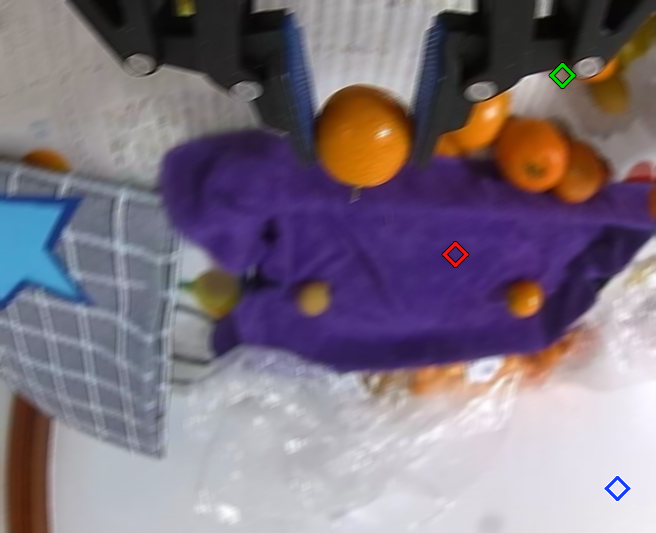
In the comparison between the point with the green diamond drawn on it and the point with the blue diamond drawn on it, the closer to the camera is the point with the green diamond drawn on it.
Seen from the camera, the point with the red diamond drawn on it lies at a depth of 26.2 centimetres.
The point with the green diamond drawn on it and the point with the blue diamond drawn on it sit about 66.7 centimetres from each other.
